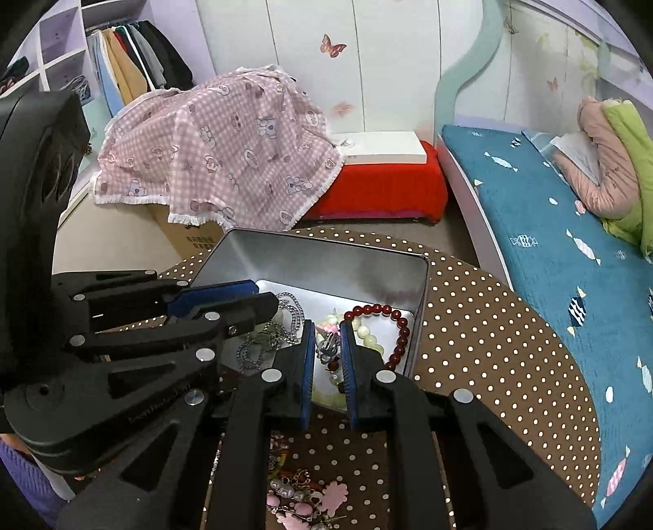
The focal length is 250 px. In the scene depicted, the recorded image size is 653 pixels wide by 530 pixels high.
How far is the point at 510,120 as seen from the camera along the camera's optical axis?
92.5cm

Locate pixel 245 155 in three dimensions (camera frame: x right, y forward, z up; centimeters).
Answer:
(-27.3, 76.7, 37.6)

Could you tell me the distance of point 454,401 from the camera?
0.06 metres

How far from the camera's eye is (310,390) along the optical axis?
0.08 metres

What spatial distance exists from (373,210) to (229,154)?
2.383 feet

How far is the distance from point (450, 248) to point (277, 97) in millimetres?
1017

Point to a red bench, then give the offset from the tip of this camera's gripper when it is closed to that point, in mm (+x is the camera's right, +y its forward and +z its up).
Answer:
(379, 192), offset (242, 963, 370)

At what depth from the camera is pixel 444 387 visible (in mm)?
146

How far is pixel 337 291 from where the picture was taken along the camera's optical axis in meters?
0.20

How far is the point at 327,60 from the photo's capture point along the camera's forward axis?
36.11 inches

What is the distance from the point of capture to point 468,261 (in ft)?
3.43

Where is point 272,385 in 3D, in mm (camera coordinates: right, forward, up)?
(-17, 74, -39)

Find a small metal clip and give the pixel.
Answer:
(328, 345)

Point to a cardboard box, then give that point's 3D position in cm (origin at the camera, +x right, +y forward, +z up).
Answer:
[192, 237], at (-54.6, 92.9, 11.8)

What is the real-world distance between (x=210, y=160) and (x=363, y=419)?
0.70 metres

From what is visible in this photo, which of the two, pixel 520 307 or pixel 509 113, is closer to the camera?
pixel 520 307

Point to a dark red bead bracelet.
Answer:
(391, 322)

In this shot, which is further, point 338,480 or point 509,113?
point 509,113

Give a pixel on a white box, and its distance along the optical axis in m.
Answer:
[383,149], 1.027 m

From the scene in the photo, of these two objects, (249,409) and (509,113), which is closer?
(249,409)

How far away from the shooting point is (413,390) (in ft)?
0.23

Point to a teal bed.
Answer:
(550, 228)

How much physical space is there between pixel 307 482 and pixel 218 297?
131 mm
